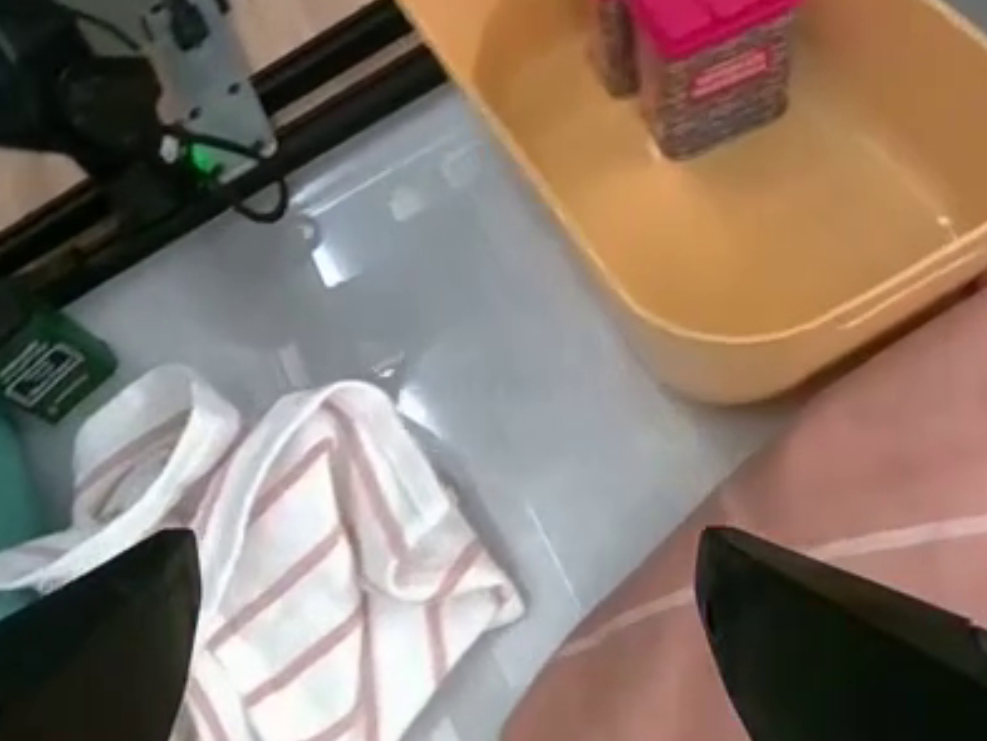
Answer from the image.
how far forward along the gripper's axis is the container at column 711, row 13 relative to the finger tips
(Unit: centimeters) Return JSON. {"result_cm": 29.9}
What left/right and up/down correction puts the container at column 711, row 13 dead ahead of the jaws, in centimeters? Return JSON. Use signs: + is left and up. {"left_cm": -13.5, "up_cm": 9.8}
